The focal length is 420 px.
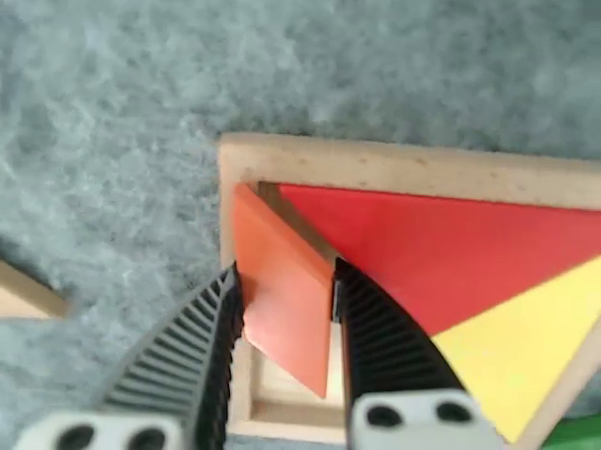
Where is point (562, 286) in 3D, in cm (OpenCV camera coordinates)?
(7.4, 1.7, 12.0)

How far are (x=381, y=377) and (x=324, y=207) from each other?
4.5cm

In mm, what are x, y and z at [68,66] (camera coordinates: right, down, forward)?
(-55, -38, 102)

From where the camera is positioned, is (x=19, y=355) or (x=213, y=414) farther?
(x=19, y=355)

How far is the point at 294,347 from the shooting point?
4.90 inches

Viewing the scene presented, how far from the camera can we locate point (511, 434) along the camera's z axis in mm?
158

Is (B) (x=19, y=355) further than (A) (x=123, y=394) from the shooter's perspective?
Yes

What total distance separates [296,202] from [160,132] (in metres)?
0.039

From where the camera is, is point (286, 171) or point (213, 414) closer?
point (213, 414)

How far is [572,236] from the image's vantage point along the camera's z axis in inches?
4.34

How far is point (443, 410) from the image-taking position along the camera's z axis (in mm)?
76

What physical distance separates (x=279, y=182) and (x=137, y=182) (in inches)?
1.61

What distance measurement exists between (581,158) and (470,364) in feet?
0.235

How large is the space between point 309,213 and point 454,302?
52mm

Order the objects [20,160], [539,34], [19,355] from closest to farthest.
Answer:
[539,34]
[20,160]
[19,355]

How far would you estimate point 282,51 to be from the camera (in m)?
0.098

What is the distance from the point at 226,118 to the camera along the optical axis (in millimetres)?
107

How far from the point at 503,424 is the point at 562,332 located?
4.8cm

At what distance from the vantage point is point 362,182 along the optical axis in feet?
0.346

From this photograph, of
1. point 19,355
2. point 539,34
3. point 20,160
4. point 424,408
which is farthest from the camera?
point 19,355

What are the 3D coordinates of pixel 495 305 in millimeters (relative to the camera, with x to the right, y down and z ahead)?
(58, 23, 125)

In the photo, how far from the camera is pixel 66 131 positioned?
11.0 cm

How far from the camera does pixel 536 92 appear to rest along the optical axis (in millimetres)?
101
